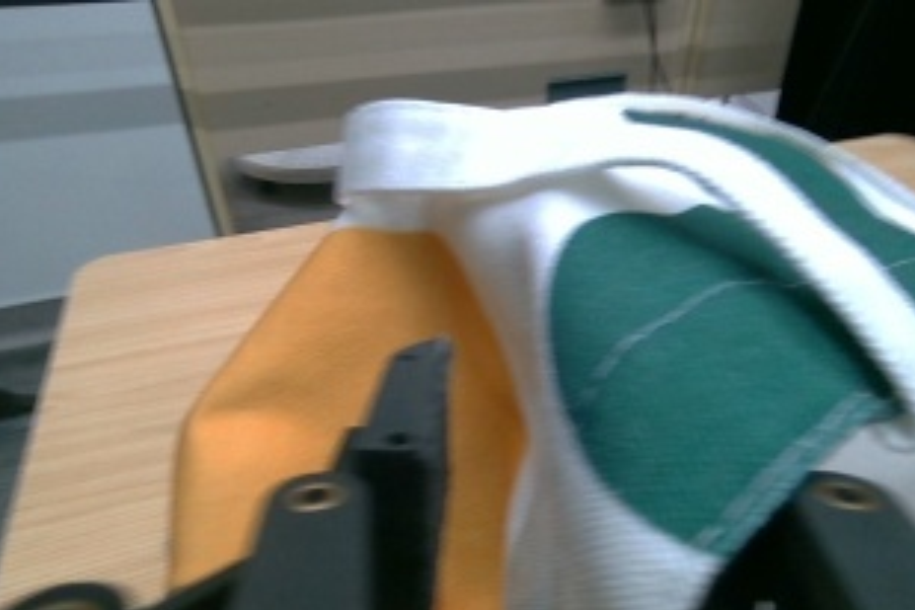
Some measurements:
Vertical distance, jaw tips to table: 157 millimetres
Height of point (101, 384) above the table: 0 millimetres
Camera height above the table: 232 millimetres
